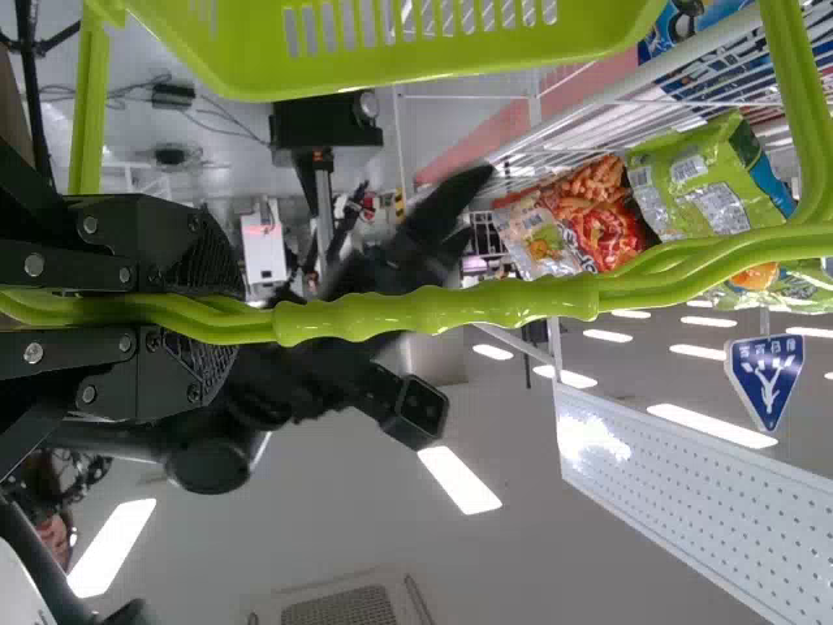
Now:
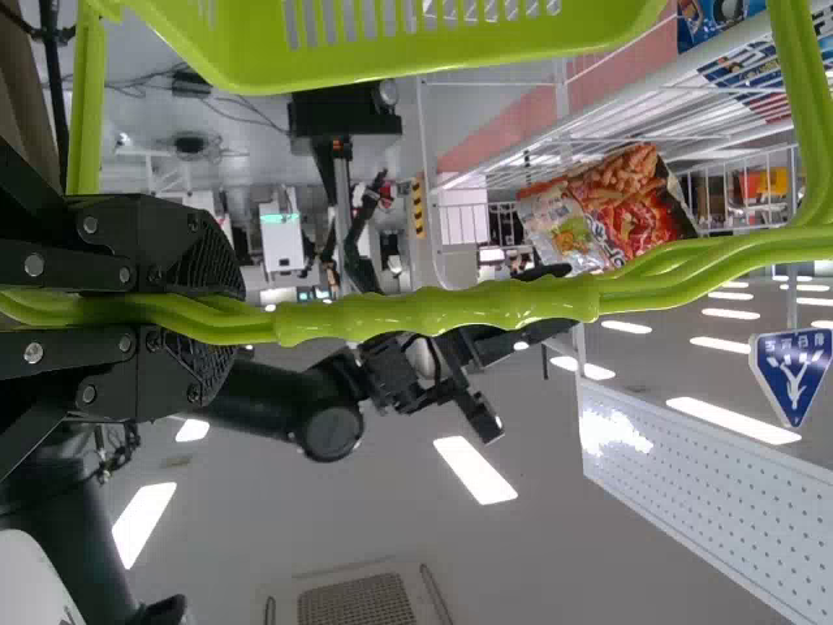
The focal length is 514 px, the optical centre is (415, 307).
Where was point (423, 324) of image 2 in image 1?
moved
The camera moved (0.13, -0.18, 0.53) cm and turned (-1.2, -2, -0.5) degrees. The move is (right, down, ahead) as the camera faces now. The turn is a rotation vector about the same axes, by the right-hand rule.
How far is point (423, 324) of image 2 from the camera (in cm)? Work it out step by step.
Match in image 1: it moved, so can't triangulate
Estimated depth ≈ 14.4 cm
